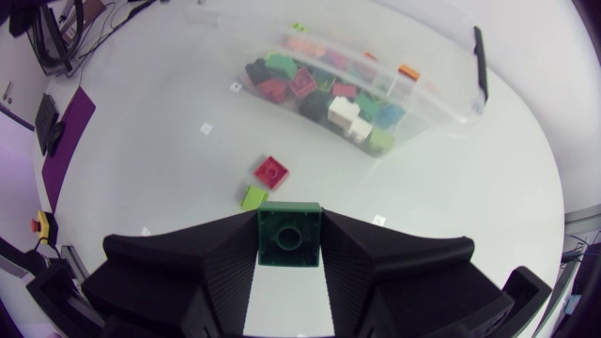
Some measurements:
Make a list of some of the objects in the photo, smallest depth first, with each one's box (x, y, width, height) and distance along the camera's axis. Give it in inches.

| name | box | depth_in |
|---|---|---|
| lime green toy block | [257, 202, 65, 66] | 3.7 |
| clear plastic storage box | [185, 0, 301, 156] | 4.6 |
| blue toy block | [376, 105, 29, 25] | 6.7 |
| red toy block | [332, 83, 25, 15] | 7.0 |
| lime green toy block | [355, 93, 25, 29] | 7.1 |
| lime green toy block | [266, 54, 31, 26] | 7.6 |
| red toy block | [288, 68, 29, 31] | 8.1 |
| white toy block | [328, 97, 33, 33] | 8.5 |
| lime green toy block | [364, 127, 30, 29] | 9.1 |
| white toy block | [345, 117, 28, 28] | 9.1 |
| lime green toy block | [240, 186, 30, 24] | 9.6 |
| red toy block | [256, 78, 31, 25] | 10.2 |
| red toy block | [254, 156, 35, 35] | 10.4 |

